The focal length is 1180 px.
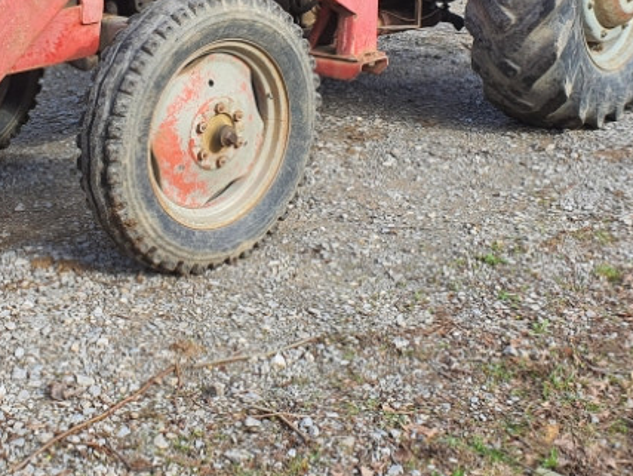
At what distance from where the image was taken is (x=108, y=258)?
12.4 ft

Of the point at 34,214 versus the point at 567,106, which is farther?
the point at 567,106

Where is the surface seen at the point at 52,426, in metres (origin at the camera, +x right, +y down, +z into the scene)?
(-0.64, 0.46, 2.87)

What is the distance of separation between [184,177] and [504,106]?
72.5 inches

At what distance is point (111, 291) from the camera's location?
3.57 m

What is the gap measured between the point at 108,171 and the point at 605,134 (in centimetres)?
266

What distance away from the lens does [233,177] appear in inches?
150

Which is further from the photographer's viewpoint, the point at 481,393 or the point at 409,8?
the point at 409,8

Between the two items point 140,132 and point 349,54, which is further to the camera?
point 349,54

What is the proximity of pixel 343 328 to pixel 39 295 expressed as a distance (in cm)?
92

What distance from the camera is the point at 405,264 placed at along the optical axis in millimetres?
3852

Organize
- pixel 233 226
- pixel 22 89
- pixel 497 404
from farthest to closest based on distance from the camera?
pixel 22 89 → pixel 233 226 → pixel 497 404

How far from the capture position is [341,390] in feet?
10.1

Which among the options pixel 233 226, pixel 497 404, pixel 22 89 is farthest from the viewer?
pixel 22 89

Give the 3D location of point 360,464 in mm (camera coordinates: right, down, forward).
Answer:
(97, 513, 2780)

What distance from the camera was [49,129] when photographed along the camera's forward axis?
5120 mm

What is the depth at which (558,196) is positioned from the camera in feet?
14.7

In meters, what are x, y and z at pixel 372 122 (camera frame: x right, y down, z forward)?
(0.25, -0.52, 5.32)

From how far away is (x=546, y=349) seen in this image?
3.35 m

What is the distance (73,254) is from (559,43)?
2.09 meters

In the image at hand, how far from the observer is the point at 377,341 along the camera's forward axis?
3347mm

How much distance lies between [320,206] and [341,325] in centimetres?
94

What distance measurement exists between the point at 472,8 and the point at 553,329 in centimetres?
171
